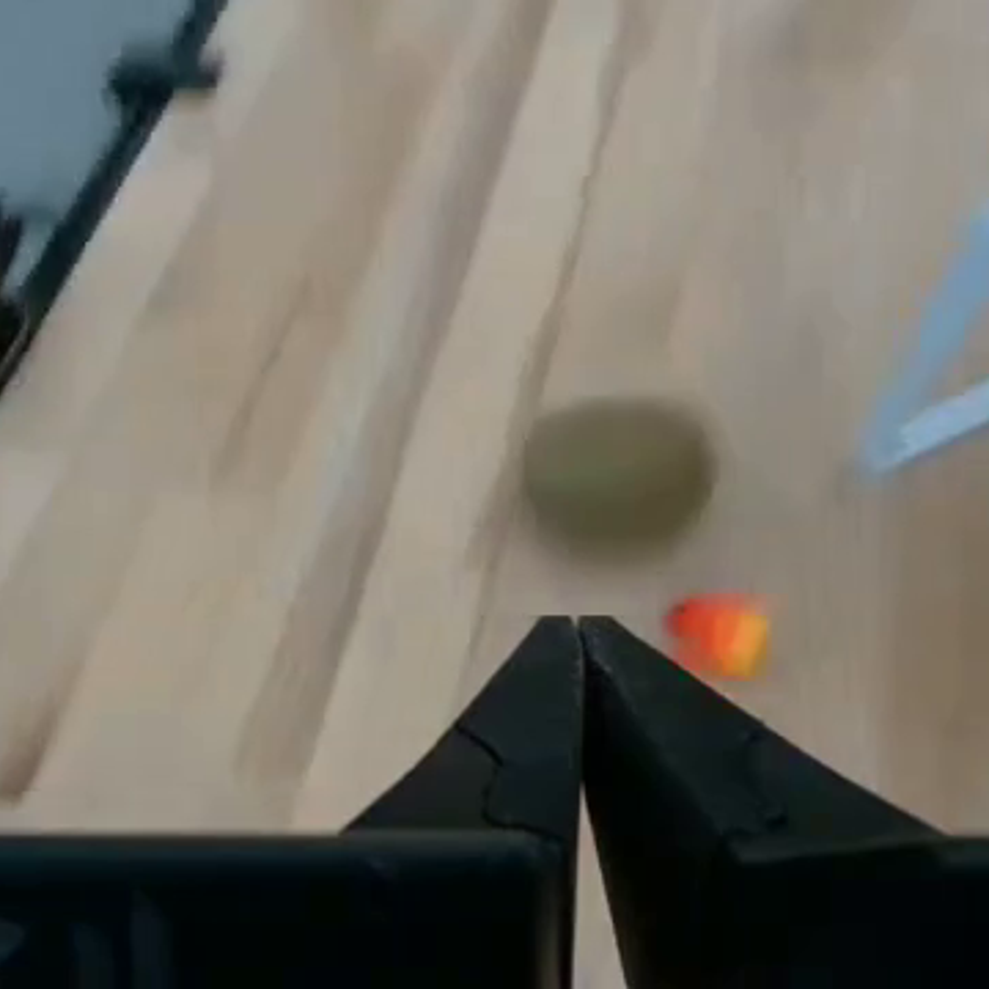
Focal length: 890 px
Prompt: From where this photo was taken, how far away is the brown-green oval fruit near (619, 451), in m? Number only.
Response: 0.307

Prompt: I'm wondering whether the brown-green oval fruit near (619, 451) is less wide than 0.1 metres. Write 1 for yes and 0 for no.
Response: 1

